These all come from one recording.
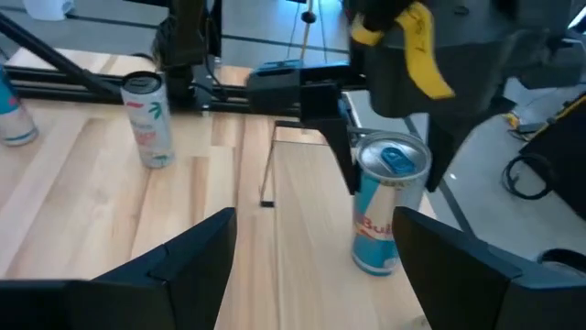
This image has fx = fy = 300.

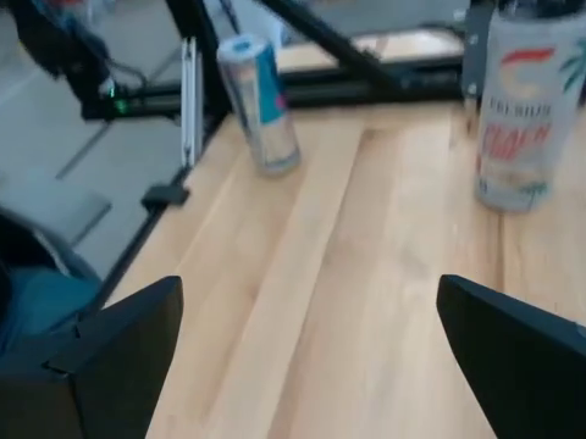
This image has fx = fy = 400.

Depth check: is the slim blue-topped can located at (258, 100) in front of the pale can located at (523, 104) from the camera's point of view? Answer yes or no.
no
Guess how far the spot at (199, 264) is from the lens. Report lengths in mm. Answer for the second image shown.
373mm
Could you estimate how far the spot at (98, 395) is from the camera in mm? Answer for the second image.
65mm
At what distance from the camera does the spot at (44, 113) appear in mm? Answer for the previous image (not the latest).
545mm
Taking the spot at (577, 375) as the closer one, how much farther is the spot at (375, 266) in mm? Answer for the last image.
260mm
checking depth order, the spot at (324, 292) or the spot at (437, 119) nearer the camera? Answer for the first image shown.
the spot at (437, 119)
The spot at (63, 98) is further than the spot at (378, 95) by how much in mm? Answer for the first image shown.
413mm
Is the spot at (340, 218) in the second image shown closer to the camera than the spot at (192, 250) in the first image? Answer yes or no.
no
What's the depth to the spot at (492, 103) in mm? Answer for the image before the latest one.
170mm
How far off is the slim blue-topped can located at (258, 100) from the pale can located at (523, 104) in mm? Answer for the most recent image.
214mm
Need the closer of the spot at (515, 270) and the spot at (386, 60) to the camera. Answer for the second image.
the spot at (515, 270)
